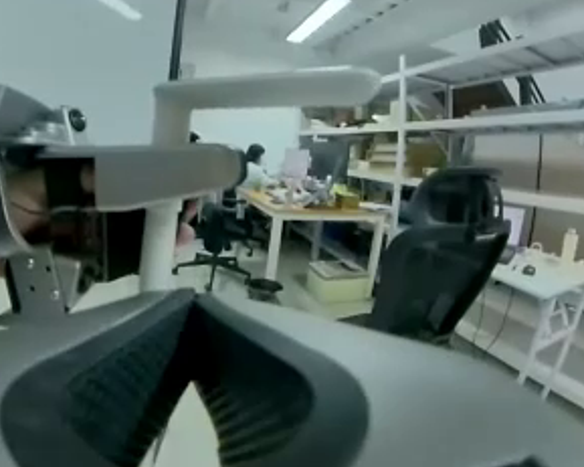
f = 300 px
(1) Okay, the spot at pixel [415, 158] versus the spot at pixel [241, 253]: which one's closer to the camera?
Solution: The spot at pixel [415, 158] is nearer.
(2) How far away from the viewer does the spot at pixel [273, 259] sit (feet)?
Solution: 7.5 feet.
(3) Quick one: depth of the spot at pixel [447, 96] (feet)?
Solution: I'd estimate 8.4 feet.
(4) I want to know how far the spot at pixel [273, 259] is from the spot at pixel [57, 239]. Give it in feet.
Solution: Looks like 7.1 feet.
